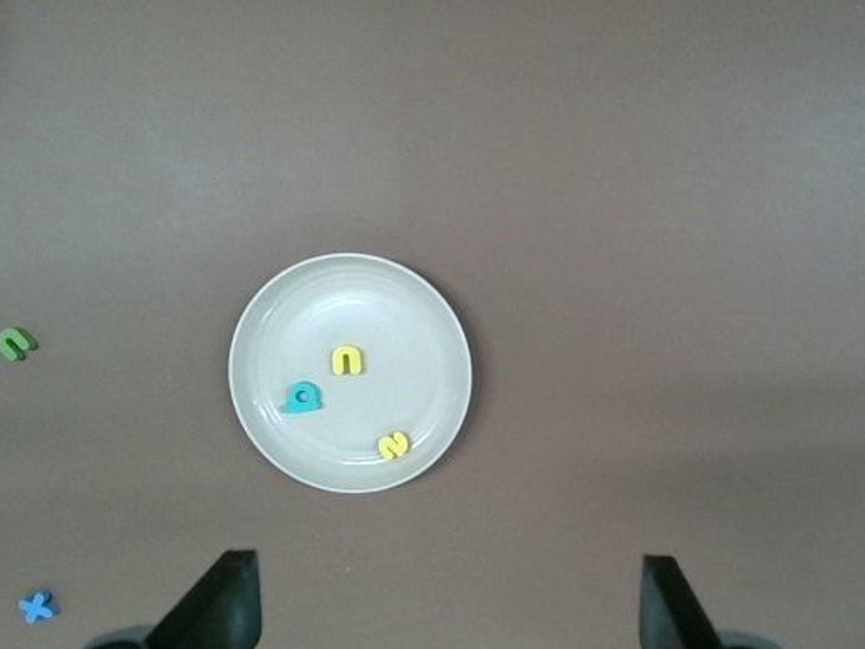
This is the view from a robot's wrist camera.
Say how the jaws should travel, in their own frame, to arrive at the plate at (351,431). left: 112 mm, down: 70 mm, forward: 386 mm
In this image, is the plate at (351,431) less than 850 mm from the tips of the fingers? yes
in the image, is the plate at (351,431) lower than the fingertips no
